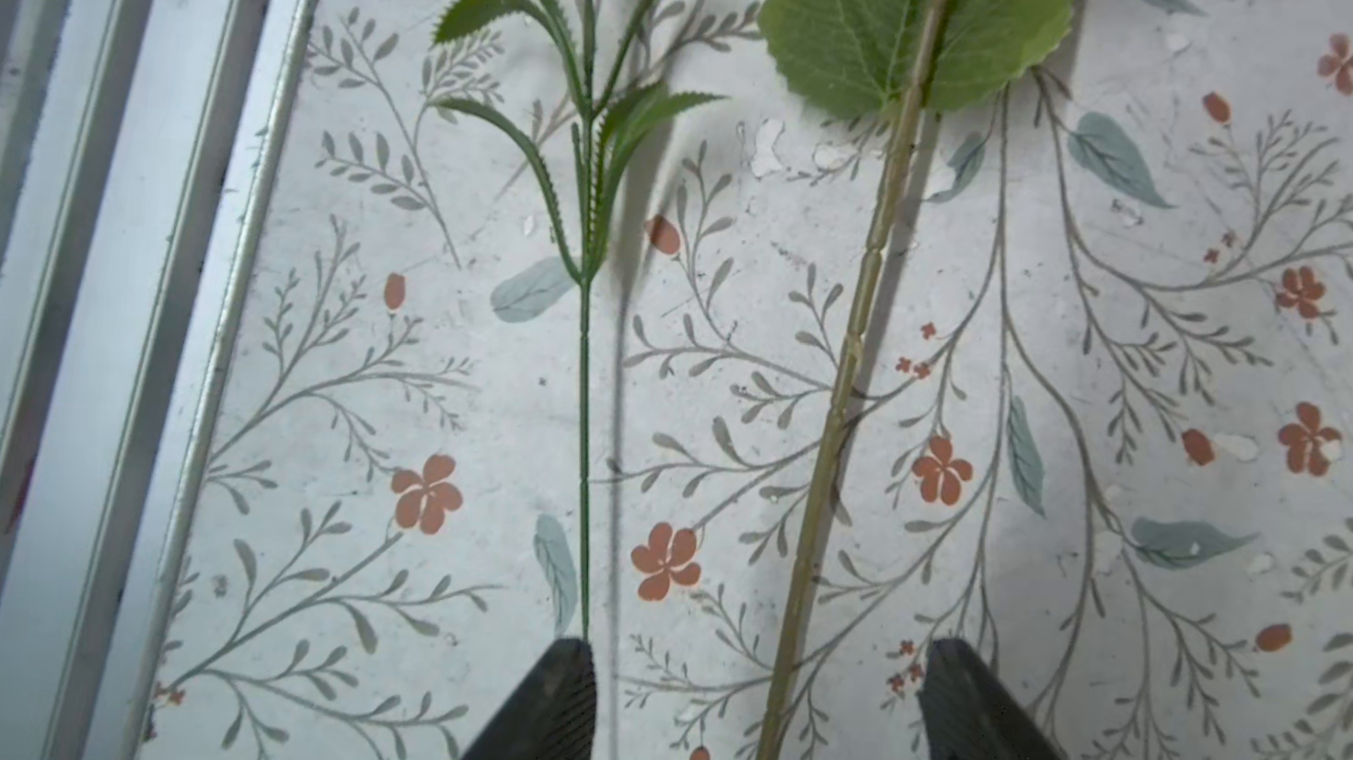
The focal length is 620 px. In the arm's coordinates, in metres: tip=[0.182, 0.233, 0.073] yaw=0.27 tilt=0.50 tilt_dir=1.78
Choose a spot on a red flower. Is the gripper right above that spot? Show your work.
Red flower: pixel (940, 468)
Going straight down, the gripper lands at: (752, 546)
Offset right in the image ≈ 0.049 m
Offset up in the image ≈ 0.019 m
Image right, in the arm's axes = (cos(yaw), sin(yaw)) = (cos(0.27), sin(0.27)) = (0.964, 0.267)
Image up, in the arm's axes = (-sin(yaw), cos(yaw)) = (-0.267, 0.964)
Move = offset right · image right + offset up · image up = 0.049 · (0.964, 0.267) + 0.019 · (-0.267, 0.964) = (0.042, 0.031) m
New position = tip + move = (0.182, 0.233) + (0.042, 0.031) = (0.224, 0.264) m
Distance to move = √(0.042² + 0.031²) = 0.052 m
Lined up (within 0.02 m)? 0.052 ≥ 0.02, so no
